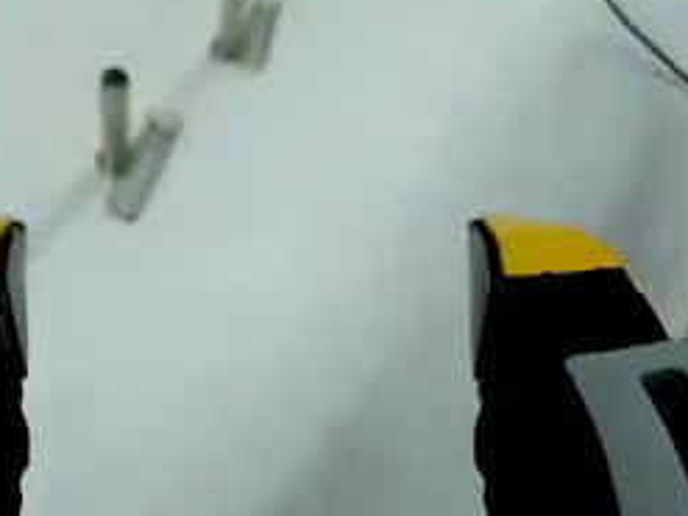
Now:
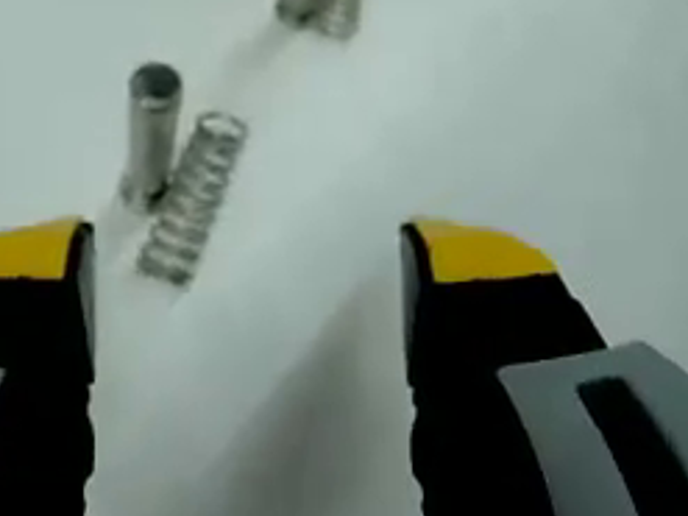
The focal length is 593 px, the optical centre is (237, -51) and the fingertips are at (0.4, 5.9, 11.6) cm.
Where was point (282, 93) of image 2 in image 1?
[208, 103]
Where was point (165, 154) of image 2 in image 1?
[123, 135]
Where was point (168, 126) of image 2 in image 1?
[125, 115]
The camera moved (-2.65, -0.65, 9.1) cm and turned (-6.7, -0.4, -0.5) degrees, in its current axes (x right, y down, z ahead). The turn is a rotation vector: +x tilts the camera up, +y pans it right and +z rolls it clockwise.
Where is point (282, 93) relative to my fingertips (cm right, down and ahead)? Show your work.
In image 1: (208, 103)
Lens distortion: small
Corrected for the turn = (208, 103) rotated by (6.7, 0.4, 0.5) degrees = (212, 31)
Shift in x = 212 - 282 = -70 px
Pixels from centre = 212 - 237 = -25 px
Depth = (focal length * move right - pixels from centre * move ahead) / shift = (593 * (-2.65) - (-25) * 9.1) / (-70) = (-1571.45 - (-227.5)) / (-70) = -1343.95 / (-70) = 19.2 cm
Right of the camera = (x - centre x) * depth / focal length = (282 - 237) * 19.2 / 593 = 1.5 cm
Down from the camera = (y - centre y) * depth / focal length = (93 - (-51)) * 19.2 / 593 = 4.7 cm
From the fingertips = (right, down, depth) - fingertips = (1.5, 4.7, 19.2) - (0.4, 5.9, 11.6) = (1.1, -1.2, 7.6) cm
Is that point where the fingertips would close? no
